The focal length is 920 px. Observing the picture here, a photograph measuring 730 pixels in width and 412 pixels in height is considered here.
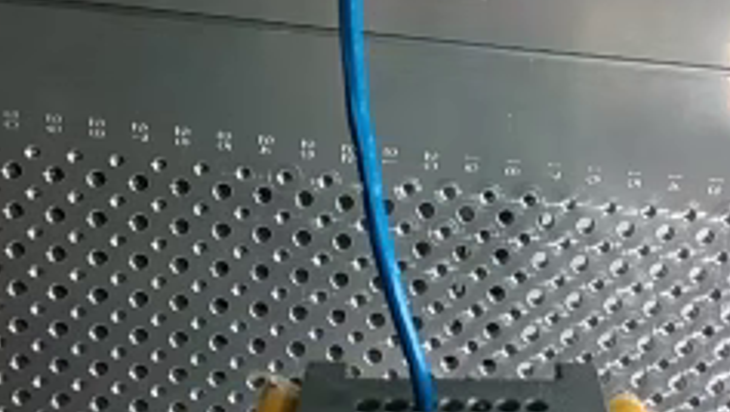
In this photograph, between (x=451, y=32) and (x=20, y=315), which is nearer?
(x=451, y=32)

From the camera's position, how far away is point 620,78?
1.424ft

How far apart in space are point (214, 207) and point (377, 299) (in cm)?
9.2

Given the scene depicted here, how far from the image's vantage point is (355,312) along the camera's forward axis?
0.47 meters

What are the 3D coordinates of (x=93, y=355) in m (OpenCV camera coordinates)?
(-0.139, 0.077, 0.486)

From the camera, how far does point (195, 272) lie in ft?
1.55

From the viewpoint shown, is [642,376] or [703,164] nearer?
[703,164]

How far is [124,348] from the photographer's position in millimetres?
485

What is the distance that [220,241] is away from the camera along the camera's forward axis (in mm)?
467

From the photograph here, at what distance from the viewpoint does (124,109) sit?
45.5 centimetres

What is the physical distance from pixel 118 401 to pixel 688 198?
12.17 inches

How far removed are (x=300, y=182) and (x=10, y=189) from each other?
0.14 metres

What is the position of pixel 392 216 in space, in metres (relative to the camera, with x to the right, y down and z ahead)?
(0.014, 0.005, 0.458)

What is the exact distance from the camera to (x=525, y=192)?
1.477 ft

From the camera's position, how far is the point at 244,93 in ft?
1.48

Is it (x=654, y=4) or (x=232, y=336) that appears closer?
(x=654, y=4)

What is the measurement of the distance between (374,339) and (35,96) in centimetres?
19.9

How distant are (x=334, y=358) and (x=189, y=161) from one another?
0.405 feet

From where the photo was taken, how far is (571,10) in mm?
429

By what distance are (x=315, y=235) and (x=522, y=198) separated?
0.10 meters

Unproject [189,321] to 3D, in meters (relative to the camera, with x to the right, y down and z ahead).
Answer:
(-0.089, 0.059, 0.478)
